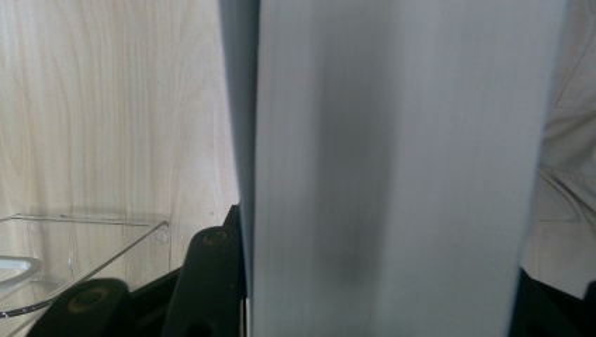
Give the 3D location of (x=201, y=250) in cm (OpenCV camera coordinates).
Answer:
(-2.5, 2.2, 8.1)

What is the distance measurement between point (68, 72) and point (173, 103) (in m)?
0.10

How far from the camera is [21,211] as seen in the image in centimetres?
29.7

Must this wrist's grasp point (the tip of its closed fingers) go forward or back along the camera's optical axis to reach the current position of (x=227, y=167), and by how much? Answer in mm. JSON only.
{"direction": "forward", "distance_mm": 173}

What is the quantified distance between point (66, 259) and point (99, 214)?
6.0 cm

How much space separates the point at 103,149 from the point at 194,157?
88 mm

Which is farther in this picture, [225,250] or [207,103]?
[207,103]

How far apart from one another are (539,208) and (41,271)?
1.720 ft

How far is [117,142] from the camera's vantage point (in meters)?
0.28

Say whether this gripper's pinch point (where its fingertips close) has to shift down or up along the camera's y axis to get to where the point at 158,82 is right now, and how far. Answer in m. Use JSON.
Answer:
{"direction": "up", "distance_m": 0.085}

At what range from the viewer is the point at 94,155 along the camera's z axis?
287 millimetres

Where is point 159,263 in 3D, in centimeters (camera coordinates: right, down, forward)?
(-13.6, 9.5, 30.1)

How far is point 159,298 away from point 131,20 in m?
0.28

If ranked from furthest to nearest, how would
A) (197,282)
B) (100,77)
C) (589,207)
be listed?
(589,207)
(100,77)
(197,282)

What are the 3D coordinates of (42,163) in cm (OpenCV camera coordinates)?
(-24.3, -0.4, 28.9)

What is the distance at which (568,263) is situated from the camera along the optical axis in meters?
0.33

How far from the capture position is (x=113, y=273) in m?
0.30

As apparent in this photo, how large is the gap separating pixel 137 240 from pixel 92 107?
133mm

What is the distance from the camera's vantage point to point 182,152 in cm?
28.4

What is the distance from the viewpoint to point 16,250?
30.3 centimetres

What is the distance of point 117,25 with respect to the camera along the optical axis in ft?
0.88

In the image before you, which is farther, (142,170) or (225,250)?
(142,170)

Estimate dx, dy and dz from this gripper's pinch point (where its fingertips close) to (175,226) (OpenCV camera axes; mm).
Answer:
(-129, 50, 183)

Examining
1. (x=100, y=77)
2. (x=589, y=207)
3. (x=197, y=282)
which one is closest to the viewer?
(x=197, y=282)

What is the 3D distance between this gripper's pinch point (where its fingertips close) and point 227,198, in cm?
19.4

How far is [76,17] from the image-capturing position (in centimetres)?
26.9

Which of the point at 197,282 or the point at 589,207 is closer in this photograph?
the point at 197,282
